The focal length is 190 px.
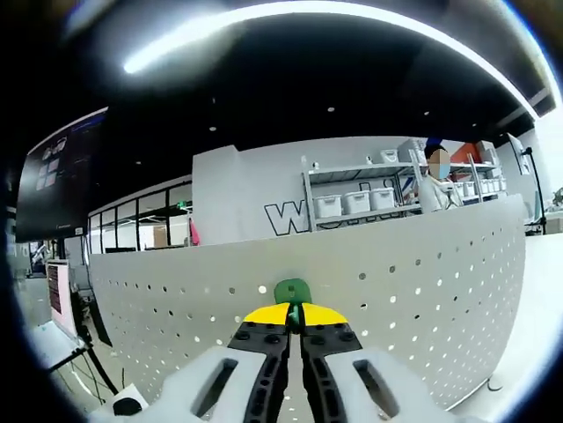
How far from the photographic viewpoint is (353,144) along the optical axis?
2.744 meters

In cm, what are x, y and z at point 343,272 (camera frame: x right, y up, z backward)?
(3.7, -4.1, -12.9)

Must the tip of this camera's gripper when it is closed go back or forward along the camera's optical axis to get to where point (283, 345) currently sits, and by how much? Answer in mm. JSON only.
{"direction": "back", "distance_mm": 66}

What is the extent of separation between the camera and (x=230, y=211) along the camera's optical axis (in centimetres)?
255.6

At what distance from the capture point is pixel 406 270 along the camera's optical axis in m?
0.125

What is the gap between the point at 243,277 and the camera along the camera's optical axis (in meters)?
0.134

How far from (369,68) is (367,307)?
94.97 inches

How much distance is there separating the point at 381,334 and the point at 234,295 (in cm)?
12.7

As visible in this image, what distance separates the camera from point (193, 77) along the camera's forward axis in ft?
4.653

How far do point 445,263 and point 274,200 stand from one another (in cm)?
257.9

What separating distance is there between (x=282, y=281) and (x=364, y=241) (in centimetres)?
6.6

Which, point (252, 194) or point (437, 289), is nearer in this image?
point (437, 289)

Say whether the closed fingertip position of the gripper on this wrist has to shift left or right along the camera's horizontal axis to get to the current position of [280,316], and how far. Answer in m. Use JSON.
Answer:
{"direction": "left", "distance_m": 0.018}

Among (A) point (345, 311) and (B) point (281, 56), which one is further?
(B) point (281, 56)

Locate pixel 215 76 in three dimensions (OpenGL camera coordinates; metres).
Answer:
(-0.850, 1.549, -1.490)

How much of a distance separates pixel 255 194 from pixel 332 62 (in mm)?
2053

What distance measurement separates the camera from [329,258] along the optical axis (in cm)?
13.1

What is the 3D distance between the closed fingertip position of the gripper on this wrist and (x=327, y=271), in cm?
2.1

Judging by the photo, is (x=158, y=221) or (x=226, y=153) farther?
(x=158, y=221)

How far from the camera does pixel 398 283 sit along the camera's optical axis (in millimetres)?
125

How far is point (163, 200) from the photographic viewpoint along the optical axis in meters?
3.299

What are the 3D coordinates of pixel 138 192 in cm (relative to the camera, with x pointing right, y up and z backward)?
(-371.4, 57.6, -330.7)

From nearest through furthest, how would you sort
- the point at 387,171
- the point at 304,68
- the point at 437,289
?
the point at 437,289
the point at 304,68
the point at 387,171

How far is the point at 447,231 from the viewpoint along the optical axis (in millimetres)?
124

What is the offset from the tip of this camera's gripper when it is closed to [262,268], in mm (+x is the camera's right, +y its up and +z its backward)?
(-34, 17, -6)

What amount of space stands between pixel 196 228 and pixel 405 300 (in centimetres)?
278.7

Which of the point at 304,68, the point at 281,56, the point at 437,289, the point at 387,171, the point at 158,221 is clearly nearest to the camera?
the point at 437,289
